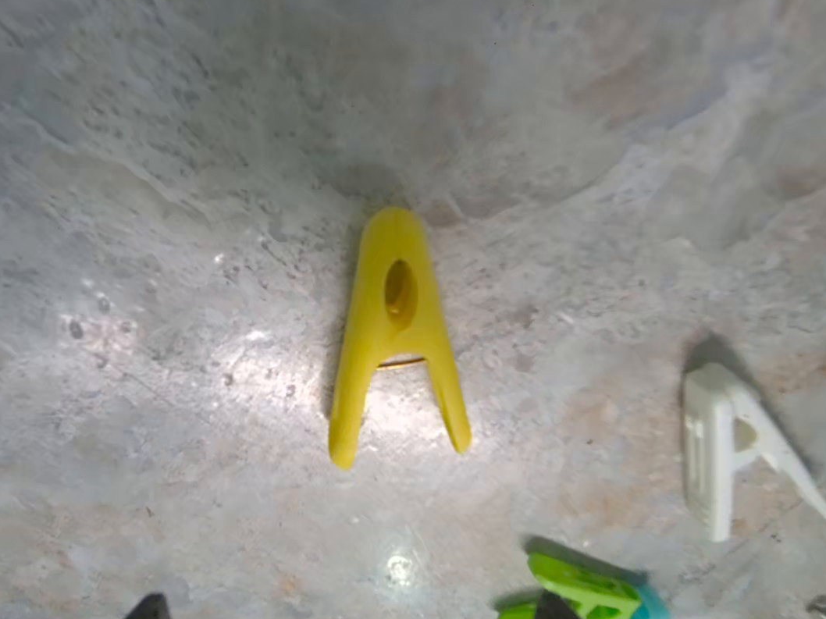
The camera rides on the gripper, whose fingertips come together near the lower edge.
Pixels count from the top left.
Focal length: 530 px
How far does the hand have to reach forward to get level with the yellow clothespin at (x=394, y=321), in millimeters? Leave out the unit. 39
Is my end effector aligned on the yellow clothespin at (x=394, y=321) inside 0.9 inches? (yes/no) No
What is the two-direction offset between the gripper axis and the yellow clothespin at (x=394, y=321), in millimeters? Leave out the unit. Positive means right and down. 9, -36
